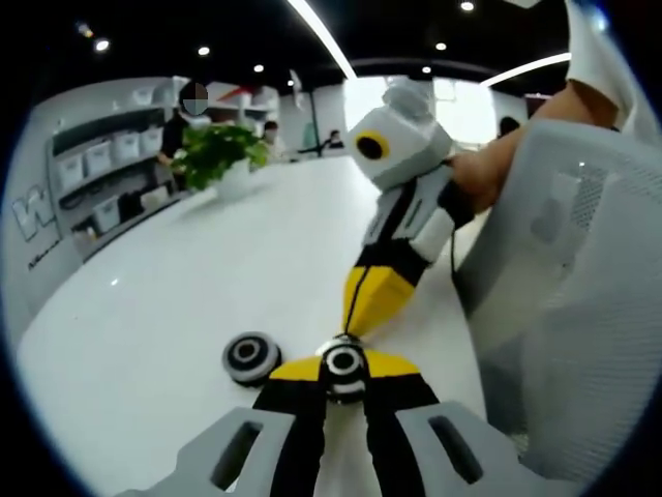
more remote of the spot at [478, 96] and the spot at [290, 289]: the spot at [478, 96]
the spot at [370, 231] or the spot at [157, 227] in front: the spot at [370, 231]
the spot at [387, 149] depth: 14.7 centimeters
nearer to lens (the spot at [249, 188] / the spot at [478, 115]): the spot at [249, 188]
